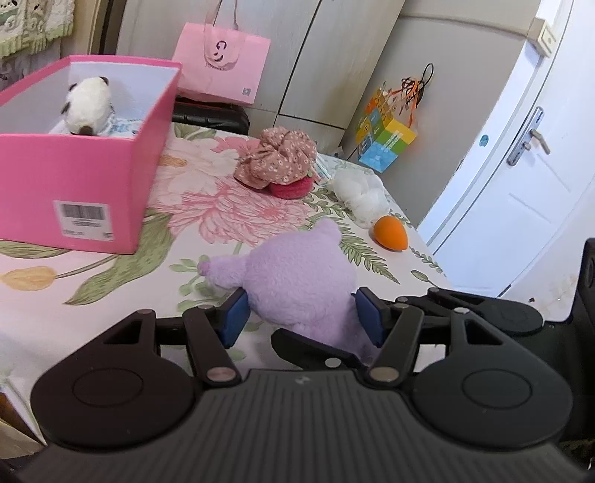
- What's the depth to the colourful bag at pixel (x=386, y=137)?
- Its depth is about 81.9 cm.
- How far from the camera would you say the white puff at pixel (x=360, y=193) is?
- 37.0 cm.
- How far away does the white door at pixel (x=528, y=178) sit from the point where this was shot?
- The camera is 71.2 cm from the white door at pixel (x=528, y=178).
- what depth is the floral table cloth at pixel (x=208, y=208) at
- 29.3 cm, roughly.
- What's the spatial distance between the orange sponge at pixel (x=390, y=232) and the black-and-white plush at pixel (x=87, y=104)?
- Looks like 42.3 cm.
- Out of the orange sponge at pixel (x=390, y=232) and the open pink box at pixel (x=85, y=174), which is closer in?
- Pretty sure it's the open pink box.
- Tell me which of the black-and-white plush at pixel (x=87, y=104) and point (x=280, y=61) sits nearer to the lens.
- The black-and-white plush at pixel (x=87, y=104) is closest.
